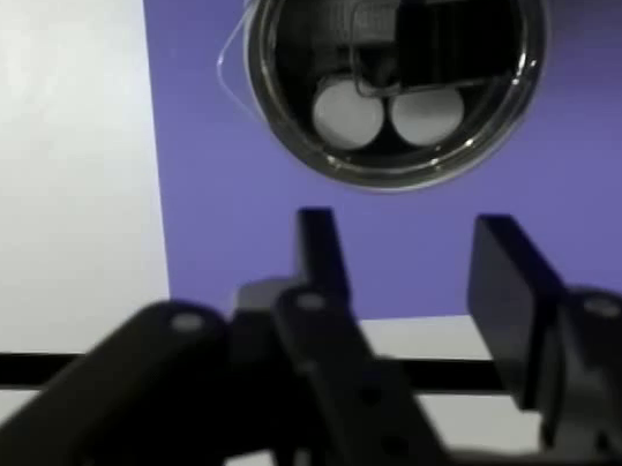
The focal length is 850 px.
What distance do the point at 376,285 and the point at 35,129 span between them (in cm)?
16.3

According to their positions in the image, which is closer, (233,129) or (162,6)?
(162,6)

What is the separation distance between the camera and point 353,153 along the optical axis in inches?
10.09

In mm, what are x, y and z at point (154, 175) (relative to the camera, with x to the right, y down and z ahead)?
(-67, -24, 354)

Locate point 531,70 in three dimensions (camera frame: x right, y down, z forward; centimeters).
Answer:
(6.4, -4.7, 24.8)

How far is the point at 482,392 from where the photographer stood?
1.350 feet

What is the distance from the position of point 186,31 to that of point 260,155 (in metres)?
0.06

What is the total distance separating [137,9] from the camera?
32.5 cm

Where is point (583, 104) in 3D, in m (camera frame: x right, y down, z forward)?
(0.113, -0.054, 0.358)

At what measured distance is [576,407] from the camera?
11.8 centimetres

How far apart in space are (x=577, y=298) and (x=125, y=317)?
0.28 meters

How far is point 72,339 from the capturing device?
0.38m

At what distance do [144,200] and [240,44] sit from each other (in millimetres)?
136

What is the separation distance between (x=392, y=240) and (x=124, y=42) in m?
0.14

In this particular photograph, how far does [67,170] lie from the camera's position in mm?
349

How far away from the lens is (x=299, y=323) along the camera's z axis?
12.3 centimetres

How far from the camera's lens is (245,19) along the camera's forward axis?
9.30 inches

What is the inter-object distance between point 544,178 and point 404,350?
3.96 inches

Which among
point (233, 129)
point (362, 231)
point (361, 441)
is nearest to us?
point (361, 441)

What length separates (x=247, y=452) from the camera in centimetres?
12.6

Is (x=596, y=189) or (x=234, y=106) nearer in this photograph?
(x=234, y=106)

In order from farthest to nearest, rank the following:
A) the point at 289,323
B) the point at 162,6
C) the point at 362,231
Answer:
the point at 362,231 → the point at 162,6 → the point at 289,323

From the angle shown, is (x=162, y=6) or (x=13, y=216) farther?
(x=13, y=216)
